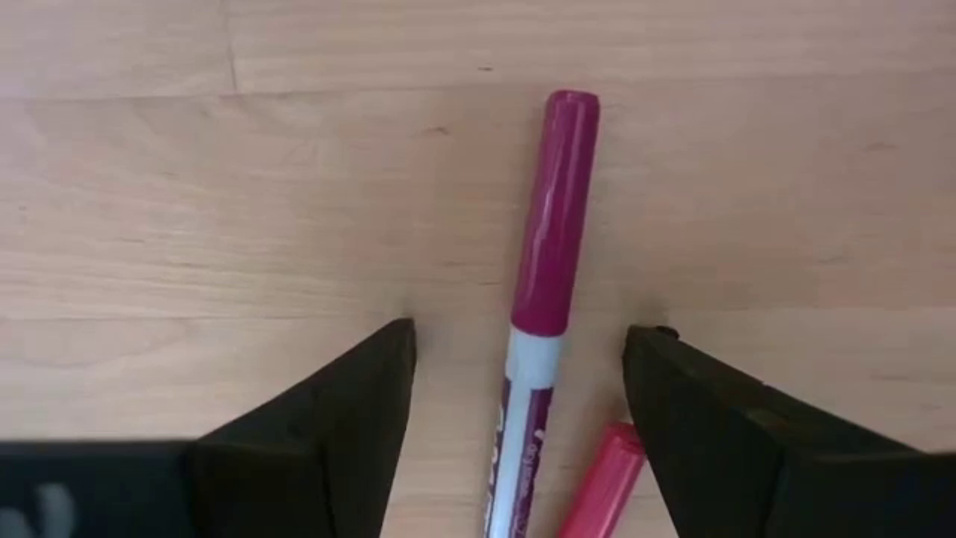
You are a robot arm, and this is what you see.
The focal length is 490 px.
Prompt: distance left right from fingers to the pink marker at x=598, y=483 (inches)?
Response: Right by 0.6in.

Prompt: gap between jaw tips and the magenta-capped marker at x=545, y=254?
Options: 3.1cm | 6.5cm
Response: 3.1cm

